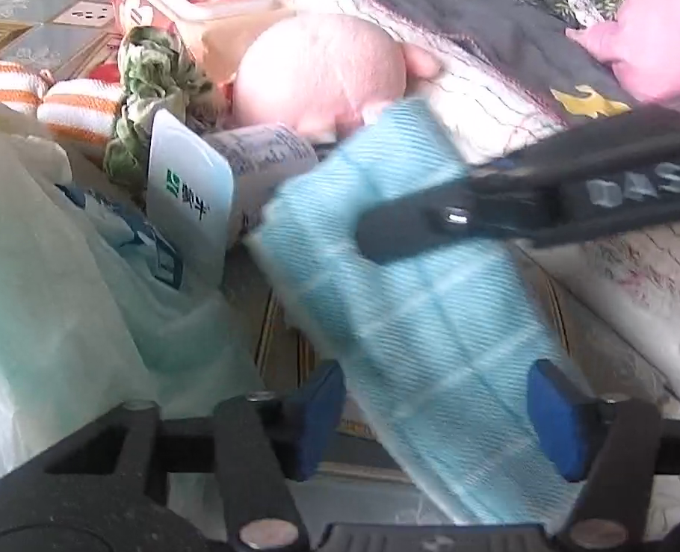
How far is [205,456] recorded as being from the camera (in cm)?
9.7

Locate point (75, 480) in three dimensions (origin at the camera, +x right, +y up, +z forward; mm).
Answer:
(-39, -30, 71)

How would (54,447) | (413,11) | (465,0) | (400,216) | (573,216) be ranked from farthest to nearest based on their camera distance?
1. (465,0)
2. (413,11)
3. (400,216)
4. (573,216)
5. (54,447)

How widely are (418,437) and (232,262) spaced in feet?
0.414

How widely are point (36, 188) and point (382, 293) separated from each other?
0.348 feet

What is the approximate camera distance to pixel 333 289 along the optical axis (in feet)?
0.570

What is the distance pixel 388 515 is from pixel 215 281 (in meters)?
0.120

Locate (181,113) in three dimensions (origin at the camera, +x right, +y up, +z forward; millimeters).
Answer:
(-77, 75, 251)

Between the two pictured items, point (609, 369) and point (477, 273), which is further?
point (609, 369)

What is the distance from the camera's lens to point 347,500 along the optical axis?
0.180 metres

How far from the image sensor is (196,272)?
23.8 centimetres

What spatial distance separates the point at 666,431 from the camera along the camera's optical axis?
0.273 ft

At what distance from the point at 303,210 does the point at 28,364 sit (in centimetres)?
10.2

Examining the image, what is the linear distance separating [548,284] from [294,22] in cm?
19.8

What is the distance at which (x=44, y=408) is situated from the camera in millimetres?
96

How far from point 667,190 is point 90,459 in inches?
4.76

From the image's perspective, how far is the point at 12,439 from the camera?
88 mm

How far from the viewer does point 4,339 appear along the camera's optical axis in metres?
0.097

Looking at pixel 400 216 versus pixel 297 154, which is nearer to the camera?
pixel 400 216

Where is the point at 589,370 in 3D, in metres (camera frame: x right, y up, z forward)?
(0.110, -0.044, 0.230)

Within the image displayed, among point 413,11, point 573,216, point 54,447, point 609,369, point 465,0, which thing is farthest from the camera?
point 465,0

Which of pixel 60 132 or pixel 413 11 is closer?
pixel 60 132

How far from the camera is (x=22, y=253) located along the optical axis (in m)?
0.114
